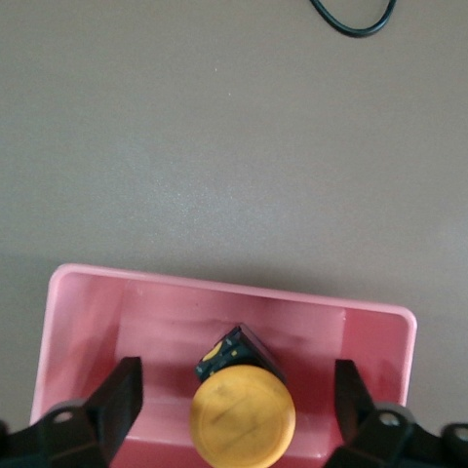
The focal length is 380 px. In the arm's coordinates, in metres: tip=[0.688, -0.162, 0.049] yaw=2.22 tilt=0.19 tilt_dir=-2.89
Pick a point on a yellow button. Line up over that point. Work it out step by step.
Yellow button: pixel (241, 409)
Where the gripper would land: (241, 372)
Offset right in the image ≈ -0.001 m
Offset up in the image ≈ -0.004 m
Image right, in the arm's axes = (cos(yaw), sin(yaw)) = (cos(2.22), sin(2.22)) = (-0.605, 0.797)
Image up, in the arm's axes = (-sin(yaw), cos(yaw)) = (-0.797, -0.605)
Move = offset right × image right + offset up × image up = -0.001 × (-0.605, 0.797) + (-0.004) × (-0.797, -0.605) = (0.004, 0.002) m
Target = tip + move = (0.688, -0.162) + (0.004, 0.002) = (0.692, -0.160) m
Distance to move = √(0.004² + 0.002²) = 0.004 m
Already lined up (within 0.02 m)? 0.004 < 0.02, so yes
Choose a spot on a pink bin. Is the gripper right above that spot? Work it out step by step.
Pink bin: pixel (106, 314)
Where the gripper would land: (241, 372)
Offset right in the image ≈ -0.068 m
Offset up in the image ≈ 0.023 m
Image right, in the arm's axes = (cos(yaw), sin(yaw)) = (cos(2.22), sin(2.22)) = (-0.605, 0.797)
Image up, in the arm's axes = (-sin(yaw), cos(yaw)) = (-0.797, -0.605)
Move = offset right × image right + offset up × image up = -0.068 × (-0.605, 0.797) + 0.023 × (-0.797, -0.605) = (0.023, -0.068) m
Target = tip + move = (0.688, -0.162) + (0.023, -0.068) = (0.711, -0.230) m
Distance to move = √(0.023² + (-0.068)²) = 0.072 m
Lined up (within 0.02 m)? 0.072 ≥ 0.02, so no
